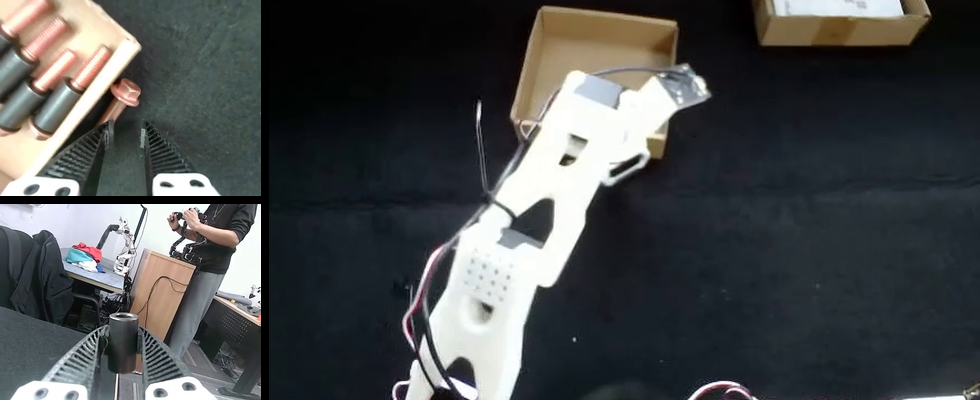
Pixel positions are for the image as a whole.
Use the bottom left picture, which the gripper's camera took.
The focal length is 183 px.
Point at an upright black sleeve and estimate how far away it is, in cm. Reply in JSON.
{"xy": [123, 345], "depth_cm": 12.2}
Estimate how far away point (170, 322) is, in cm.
115.2
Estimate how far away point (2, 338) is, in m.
0.305
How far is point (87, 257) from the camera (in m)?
0.928
